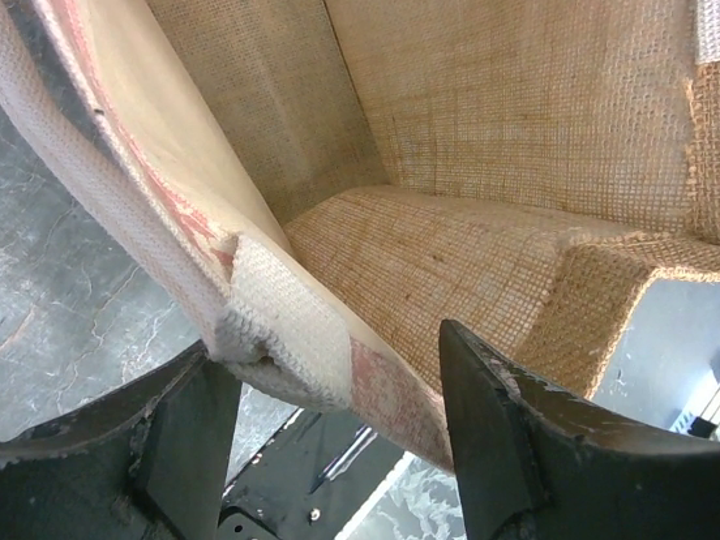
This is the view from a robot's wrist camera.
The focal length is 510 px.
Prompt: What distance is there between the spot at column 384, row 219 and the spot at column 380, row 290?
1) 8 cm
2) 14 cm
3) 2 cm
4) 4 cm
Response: 4) 4 cm

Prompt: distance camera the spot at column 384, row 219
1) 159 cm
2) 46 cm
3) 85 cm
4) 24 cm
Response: 4) 24 cm

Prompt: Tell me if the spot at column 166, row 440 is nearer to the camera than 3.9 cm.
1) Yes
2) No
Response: 2) No

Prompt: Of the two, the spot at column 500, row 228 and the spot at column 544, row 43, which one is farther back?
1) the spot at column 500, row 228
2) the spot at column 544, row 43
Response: 2) the spot at column 544, row 43

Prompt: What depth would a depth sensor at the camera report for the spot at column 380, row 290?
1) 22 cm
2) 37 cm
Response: 1) 22 cm

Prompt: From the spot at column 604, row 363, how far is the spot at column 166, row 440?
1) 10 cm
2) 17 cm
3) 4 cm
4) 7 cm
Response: 1) 10 cm

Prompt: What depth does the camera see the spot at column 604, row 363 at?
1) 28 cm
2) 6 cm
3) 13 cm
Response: 3) 13 cm

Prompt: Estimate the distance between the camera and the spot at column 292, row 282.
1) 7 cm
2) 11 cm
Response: 2) 11 cm

